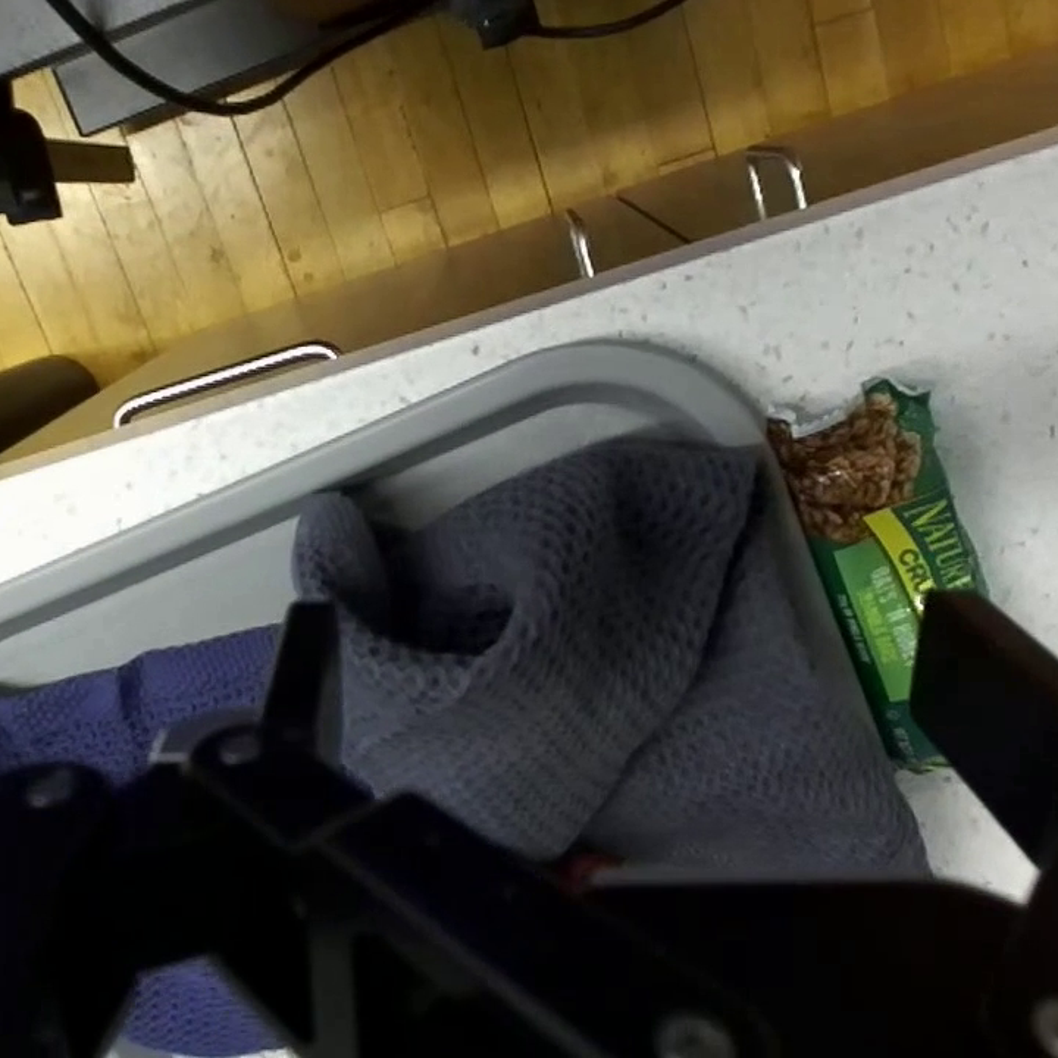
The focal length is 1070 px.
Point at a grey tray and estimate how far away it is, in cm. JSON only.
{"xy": [178, 582], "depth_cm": 34.9}
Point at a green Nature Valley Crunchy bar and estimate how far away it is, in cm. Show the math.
Position in the image: (891, 545)
Endpoints: (828, 599), (973, 550)
Apparent span = sqrt((973 - 828)**2 + (599 - 550)**2) = 153 px
Real span ~ 4.2 cm
Distance = focal length * real span / apparent span = 1070 * 4.2 / 153 = 29.4 cm
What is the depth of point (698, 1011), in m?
0.07
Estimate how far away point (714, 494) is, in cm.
28.7
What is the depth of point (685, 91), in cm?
107.8
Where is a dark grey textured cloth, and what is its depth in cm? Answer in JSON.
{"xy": [589, 700], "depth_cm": 26.8}
